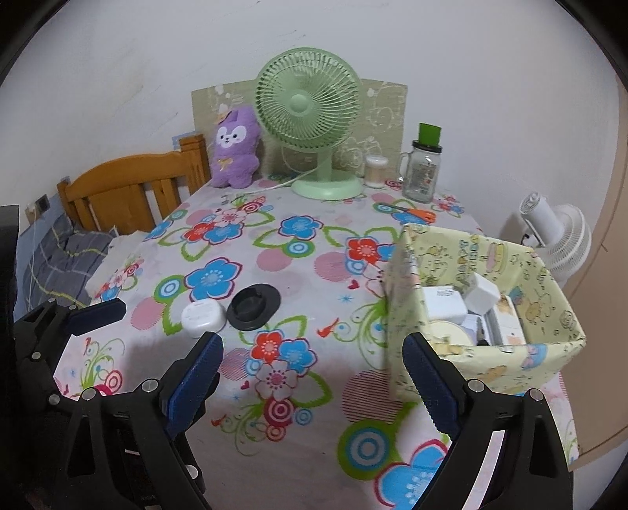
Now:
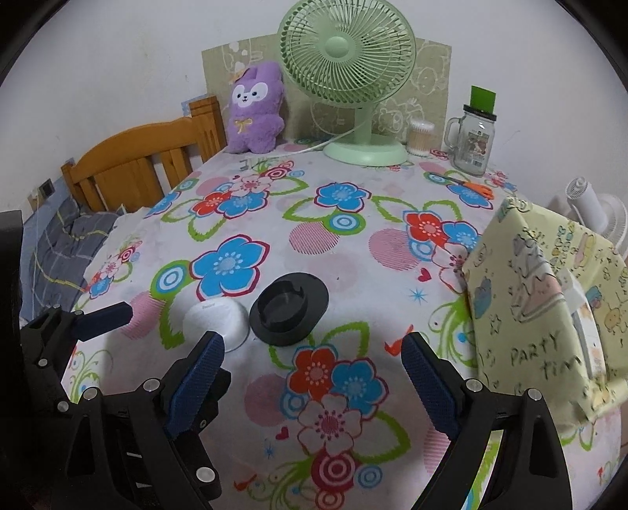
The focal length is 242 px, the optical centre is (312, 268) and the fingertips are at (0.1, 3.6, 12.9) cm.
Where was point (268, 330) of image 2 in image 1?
[239, 320]
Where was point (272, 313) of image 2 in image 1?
[242, 309]
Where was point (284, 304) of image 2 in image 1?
[250, 304]
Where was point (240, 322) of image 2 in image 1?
[220, 315]
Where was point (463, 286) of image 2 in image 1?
[384, 292]
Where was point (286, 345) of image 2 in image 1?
[250, 330]
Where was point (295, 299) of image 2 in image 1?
[258, 301]
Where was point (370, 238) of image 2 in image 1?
[316, 259]
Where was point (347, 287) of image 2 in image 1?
[294, 293]
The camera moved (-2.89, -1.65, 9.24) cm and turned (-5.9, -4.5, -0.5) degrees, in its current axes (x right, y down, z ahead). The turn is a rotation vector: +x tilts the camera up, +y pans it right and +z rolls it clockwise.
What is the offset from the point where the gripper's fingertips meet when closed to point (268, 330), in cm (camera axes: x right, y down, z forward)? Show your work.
In image 1: (239, 320)
Lens distortion: small
Without the rotation = (239, 320) rotated by (5.9, 4.5, 0.5) degrees = (260, 293)
Disparity in y = 293 - 330 = -37 px
Pixels from centre = 293 - 268 = 25 px
Depth = (focal length * move down - pixels from centre * move ahead) / disparity = (242 * (-1.65) - 25 * 9.24) / (-37) = (-399.3 - 231) / (-37) = -630.3 / (-37) = 17.0 cm
Right of the camera ~ -3.2 cm
Down from the camera ~ 4.5 cm
Offset = (right, down, depth) - fingertips = (-3.2, 4.5, 17.0) - (0.1, 3.6, 12.9) = (-3.3, 0.9, 4.1) cm
Would the fingertips close on that exact spot? no
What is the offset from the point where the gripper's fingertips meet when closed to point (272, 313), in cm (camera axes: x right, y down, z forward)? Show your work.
In image 1: (242, 309)
Lens distortion: small
Without the rotation = (242, 309) rotated by (5.9, 4.5, 0.5) degrees = (263, 283)
Disparity in y = 283 - 313 = -30 px
Pixels from centre = 283 - 268 = 15 px
Depth = (focal length * move down - pixels from centre * move ahead) / disparity = (242 * (-1.65) - 15 * 9.24) / (-30) = (-399.3 - 138.6) / (-30) = -537.9 / (-30) = 17.9 cm
Right of the camera = (x - centre x) * depth / focal length = (272 - 312) * 17.9 / 242 = -3.0 cm
Down from the camera = (y - centre y) * depth / focal length = (313 - 268) * 17.9 / 242 = 3.3 cm
Offset = (right, down, depth) - fingertips = (-3.0, 3.3, 17.9) - (0.1, 3.6, 12.9) = (-3.1, -0.3, 5.0) cm
Would the fingertips close on that exact spot? no
